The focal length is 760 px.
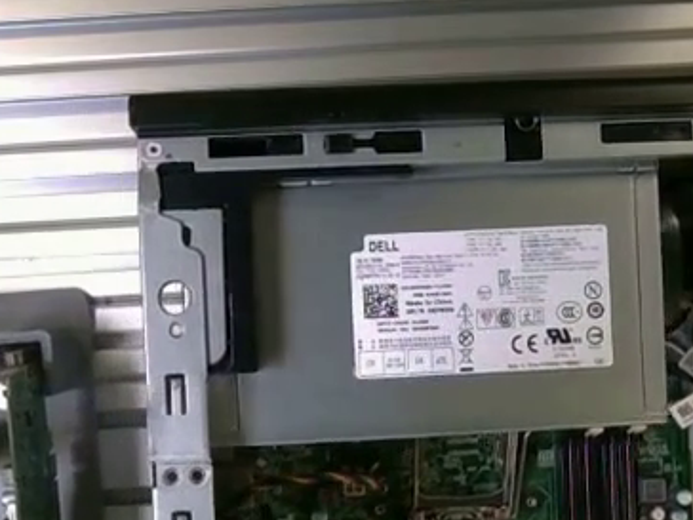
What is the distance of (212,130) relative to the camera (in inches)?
8.39

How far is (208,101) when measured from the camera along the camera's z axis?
0.213m

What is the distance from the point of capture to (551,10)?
40.3cm

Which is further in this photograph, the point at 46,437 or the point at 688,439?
the point at 688,439

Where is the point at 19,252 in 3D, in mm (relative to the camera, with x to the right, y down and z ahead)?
(-163, -4, 361)

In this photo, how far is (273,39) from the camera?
38.6 cm

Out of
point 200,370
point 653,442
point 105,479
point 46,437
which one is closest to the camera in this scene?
point 200,370

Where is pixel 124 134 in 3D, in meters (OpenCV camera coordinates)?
(-0.111, -0.063, 0.373)

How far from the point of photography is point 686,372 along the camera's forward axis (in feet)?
1.196

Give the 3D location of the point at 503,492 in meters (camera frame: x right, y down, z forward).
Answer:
(0.076, 0.114, 0.371)

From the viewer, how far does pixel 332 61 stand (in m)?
0.389

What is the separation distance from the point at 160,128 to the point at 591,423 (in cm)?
15.4

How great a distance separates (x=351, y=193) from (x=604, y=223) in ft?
0.251

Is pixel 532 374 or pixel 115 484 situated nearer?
pixel 532 374

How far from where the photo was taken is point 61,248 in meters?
0.364

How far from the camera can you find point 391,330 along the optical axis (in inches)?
8.91

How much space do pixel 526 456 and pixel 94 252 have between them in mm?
236

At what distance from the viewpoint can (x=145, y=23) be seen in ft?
1.242

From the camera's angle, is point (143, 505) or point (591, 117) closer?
point (591, 117)

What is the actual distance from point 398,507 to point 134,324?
0.520ft

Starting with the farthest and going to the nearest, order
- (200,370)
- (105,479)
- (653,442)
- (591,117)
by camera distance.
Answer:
(653,442) > (105,479) > (591,117) > (200,370)

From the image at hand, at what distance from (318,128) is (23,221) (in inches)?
8.34

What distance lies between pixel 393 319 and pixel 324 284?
2.3 cm
